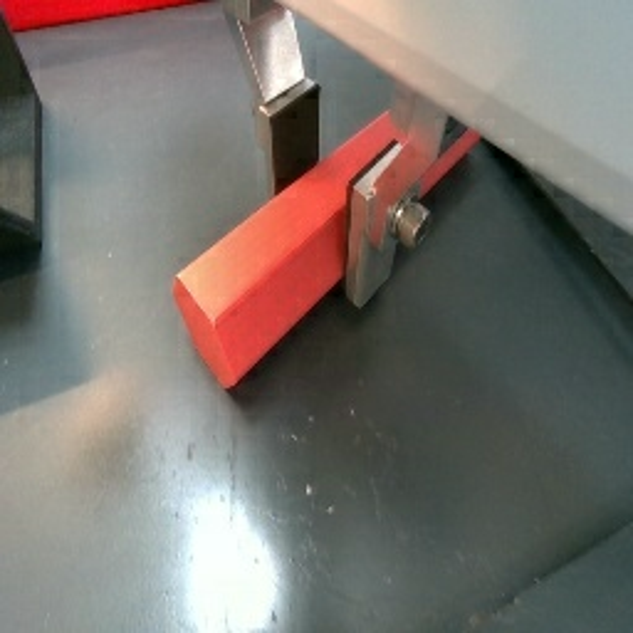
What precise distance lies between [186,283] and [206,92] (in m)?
0.121

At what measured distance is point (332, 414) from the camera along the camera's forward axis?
0.414 feet

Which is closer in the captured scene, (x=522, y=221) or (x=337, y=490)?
(x=337, y=490)

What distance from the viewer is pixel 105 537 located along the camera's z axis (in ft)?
0.349

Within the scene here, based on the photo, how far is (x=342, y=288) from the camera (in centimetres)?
15.0

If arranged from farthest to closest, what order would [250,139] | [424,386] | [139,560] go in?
[250,139] > [424,386] > [139,560]

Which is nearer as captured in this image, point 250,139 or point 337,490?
point 337,490

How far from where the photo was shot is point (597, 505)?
0.117 metres

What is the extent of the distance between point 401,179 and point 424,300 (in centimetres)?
4.3

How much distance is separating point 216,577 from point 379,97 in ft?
0.617

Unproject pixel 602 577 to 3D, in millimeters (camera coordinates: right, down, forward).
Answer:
(74, 49, 97)

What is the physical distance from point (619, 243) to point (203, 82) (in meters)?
0.201

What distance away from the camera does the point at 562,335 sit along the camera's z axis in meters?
0.145

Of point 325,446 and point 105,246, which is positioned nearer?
point 325,446

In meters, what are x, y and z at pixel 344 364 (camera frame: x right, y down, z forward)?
(0.012, 0.013, 0.135)

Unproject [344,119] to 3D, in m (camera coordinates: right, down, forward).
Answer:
(0.018, -0.076, 0.199)

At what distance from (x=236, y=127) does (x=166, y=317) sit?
89 millimetres

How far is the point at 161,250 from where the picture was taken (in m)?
0.153

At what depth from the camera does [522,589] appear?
0.346 feet

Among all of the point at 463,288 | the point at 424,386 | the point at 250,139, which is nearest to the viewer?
the point at 424,386

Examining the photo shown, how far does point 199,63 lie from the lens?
216mm

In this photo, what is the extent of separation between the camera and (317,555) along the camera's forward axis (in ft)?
0.352

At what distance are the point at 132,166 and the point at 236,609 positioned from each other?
145 mm
